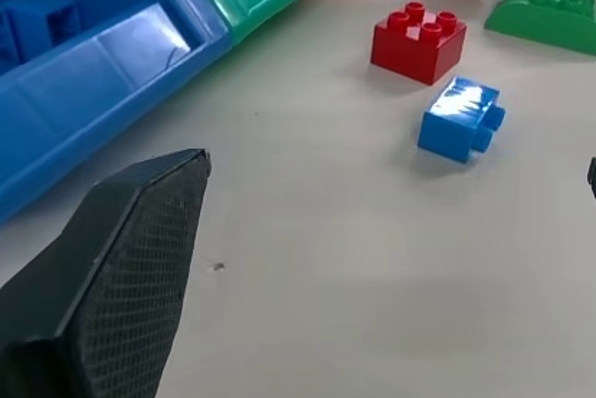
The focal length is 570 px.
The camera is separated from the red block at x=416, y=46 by 24 cm.
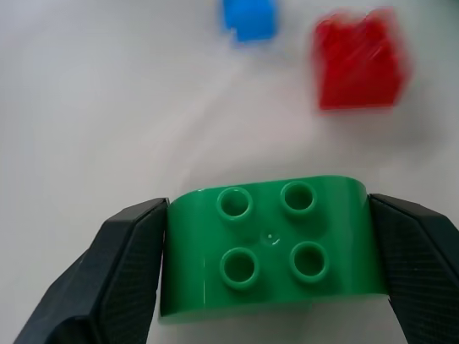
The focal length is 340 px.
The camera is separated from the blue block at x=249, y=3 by 14 cm.
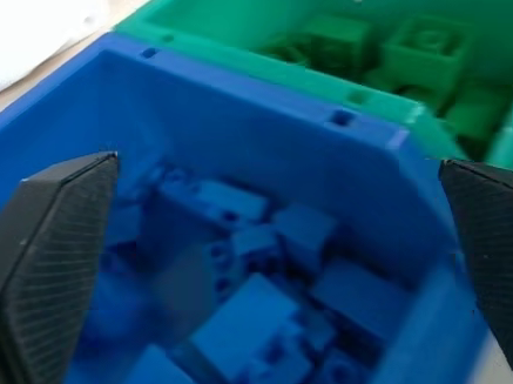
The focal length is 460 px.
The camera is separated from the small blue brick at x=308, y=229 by 17 cm.
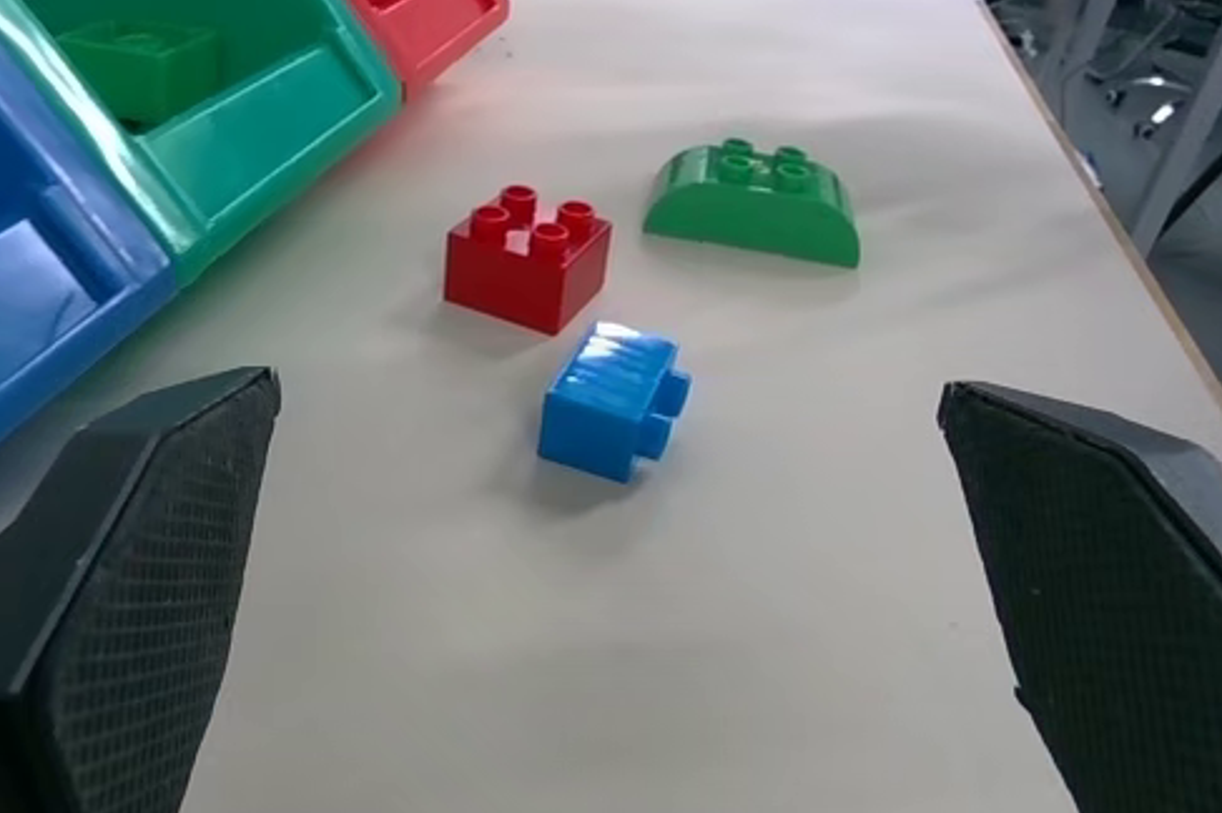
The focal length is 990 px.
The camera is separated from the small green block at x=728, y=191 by 28 cm.
